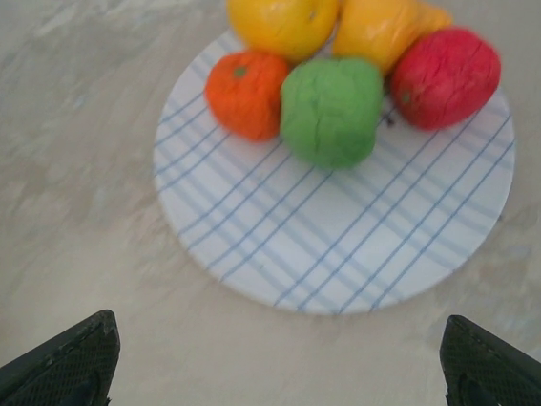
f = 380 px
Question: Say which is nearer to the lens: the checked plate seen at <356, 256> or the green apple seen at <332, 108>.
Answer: The green apple

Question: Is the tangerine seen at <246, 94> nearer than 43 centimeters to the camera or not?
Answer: Yes

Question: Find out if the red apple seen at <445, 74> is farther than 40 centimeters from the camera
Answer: No

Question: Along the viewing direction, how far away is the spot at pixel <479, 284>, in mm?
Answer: 229 millimeters

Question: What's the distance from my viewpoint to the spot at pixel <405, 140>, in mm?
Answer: 265 millimeters

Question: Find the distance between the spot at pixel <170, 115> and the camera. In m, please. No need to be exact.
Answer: 0.30 meters

